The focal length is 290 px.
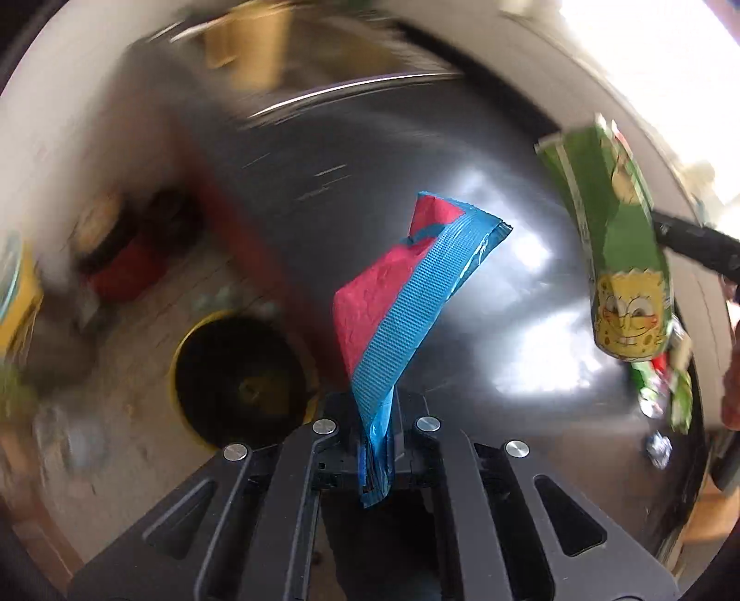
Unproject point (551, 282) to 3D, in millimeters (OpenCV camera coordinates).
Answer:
(197, -23, 270)

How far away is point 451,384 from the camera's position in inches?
8.28

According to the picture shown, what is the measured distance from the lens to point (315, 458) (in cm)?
6.6

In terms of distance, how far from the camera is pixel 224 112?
0.257m

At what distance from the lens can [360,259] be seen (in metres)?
0.231

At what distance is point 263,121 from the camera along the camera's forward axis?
0.860ft

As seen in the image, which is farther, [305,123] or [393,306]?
[305,123]

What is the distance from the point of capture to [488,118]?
1.181 feet

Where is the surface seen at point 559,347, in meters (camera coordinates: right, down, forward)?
(0.192, 0.045, 0.245)

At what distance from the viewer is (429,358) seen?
21.4cm

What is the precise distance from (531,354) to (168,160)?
1.191m

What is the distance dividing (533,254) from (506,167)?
0.441 feet

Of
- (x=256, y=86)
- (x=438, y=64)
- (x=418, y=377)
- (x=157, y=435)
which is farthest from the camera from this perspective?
(x=157, y=435)

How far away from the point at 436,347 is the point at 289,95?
1.124 feet

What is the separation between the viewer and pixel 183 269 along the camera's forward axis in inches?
39.29

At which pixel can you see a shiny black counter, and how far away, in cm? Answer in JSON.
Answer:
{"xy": [463, 153], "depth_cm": 30.9}

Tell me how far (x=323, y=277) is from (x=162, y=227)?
1.011m

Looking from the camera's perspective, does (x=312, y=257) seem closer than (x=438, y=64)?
Yes
